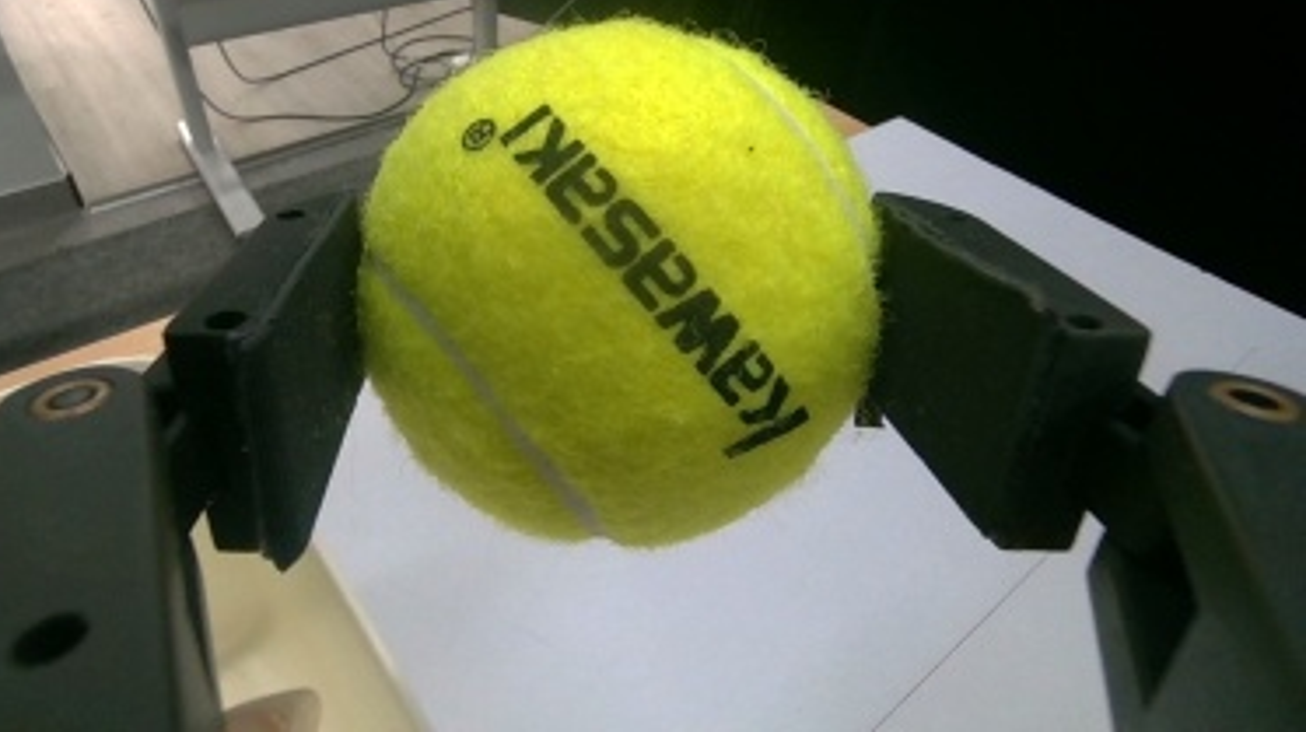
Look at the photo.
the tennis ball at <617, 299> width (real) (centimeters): 6.8
